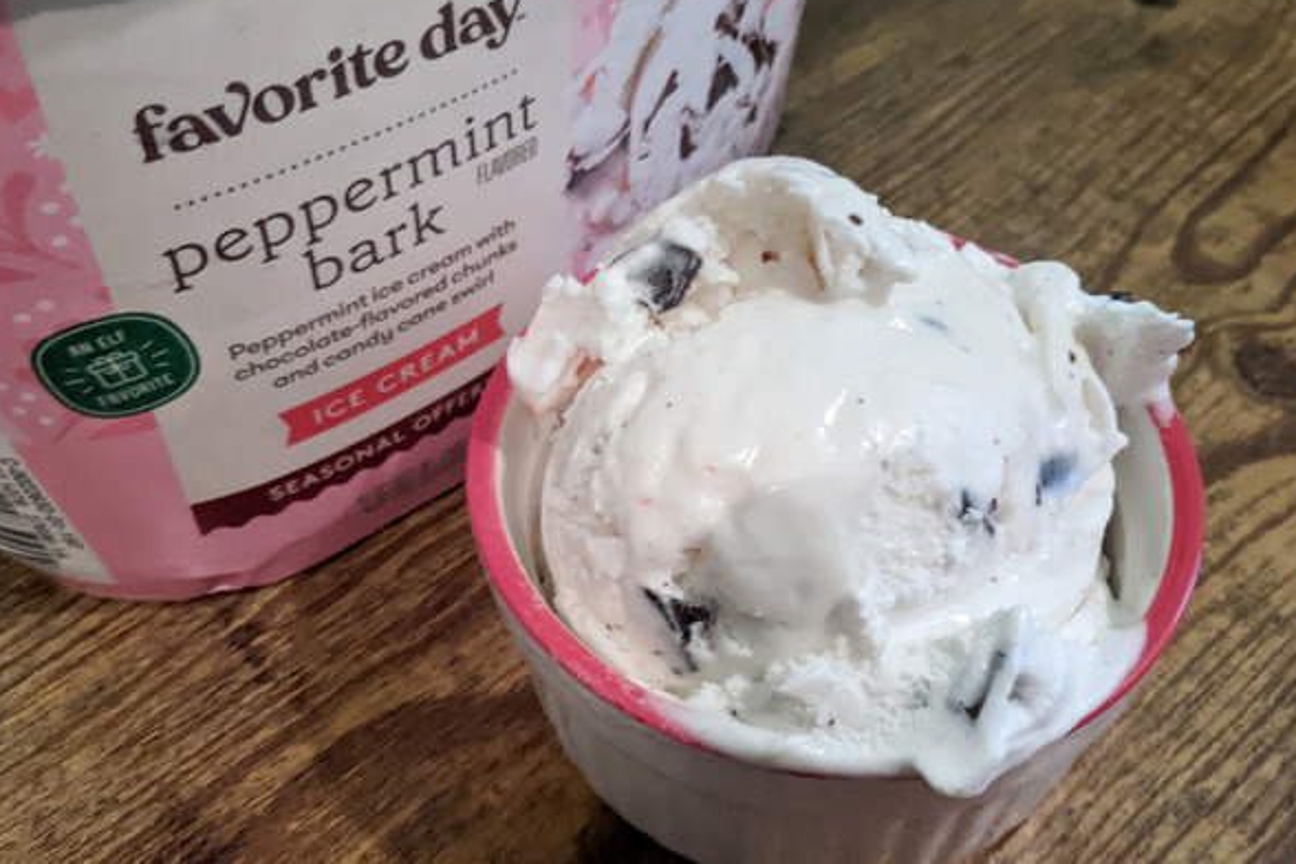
In the real scene, the scoop of ice cream seen at (x=840, y=477) and the green circular seal badge seen at (x=117, y=364) are separated by 102 mm, point to point.
In the real scene, the pink rim of bowl seen at (x=653, y=706) and the brand text 'favorite day' seen at (x=327, y=78) are separated by 92 mm, point to point.
In the real scene, point (x=278, y=60) and point (x=582, y=316) are separated by 53 mm, point to point.
In the real scene, point (x=684, y=303) and point (x=452, y=710) are separated by 77 mm, point to point.
From the viewpoint of this photo, point (x=684, y=303) is 231 mm away.
The camera sees the brand text 'favorite day' at a depth of 213 mm.
